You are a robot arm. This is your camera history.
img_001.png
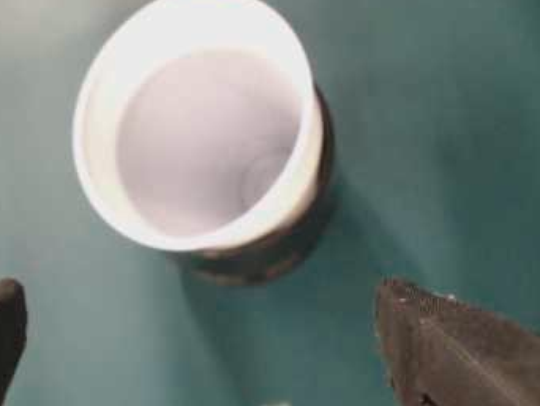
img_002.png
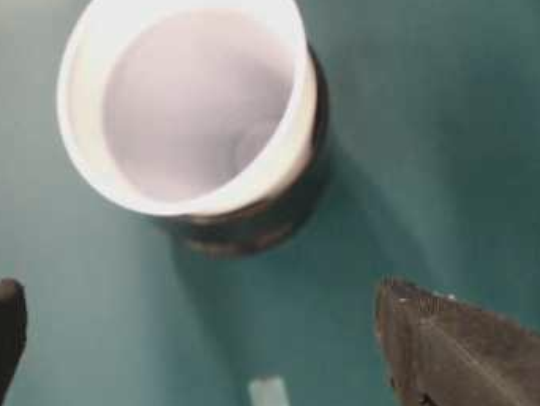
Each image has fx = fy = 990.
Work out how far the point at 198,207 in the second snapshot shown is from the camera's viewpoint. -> Approximately 27.6cm.
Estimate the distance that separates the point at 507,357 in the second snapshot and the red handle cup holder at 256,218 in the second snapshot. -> 23.3cm or so.
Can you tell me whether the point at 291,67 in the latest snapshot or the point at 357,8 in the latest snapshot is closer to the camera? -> The point at 291,67 in the latest snapshot is closer.
